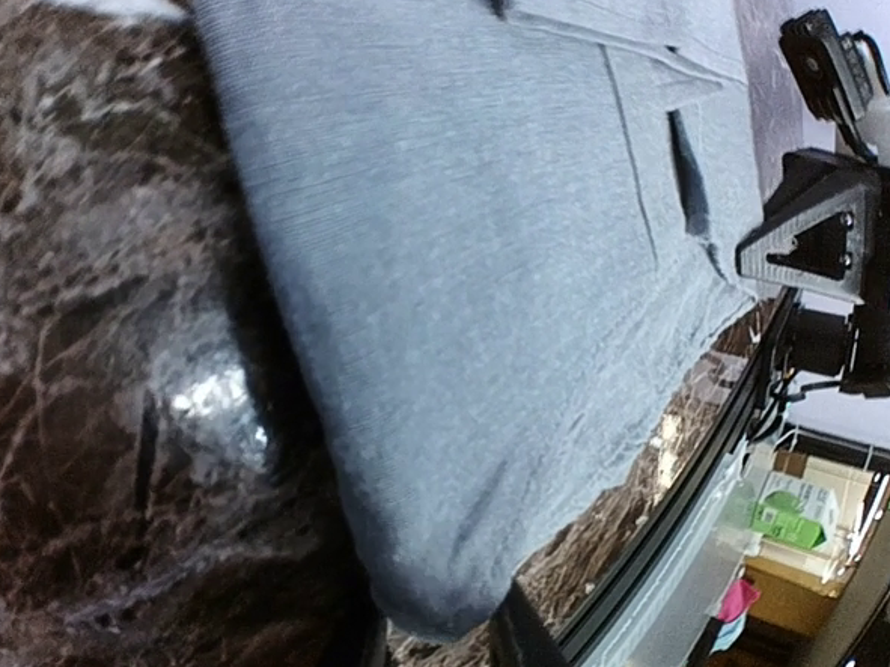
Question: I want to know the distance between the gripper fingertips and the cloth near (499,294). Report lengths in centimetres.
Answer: 6.0 cm from the fingertips.

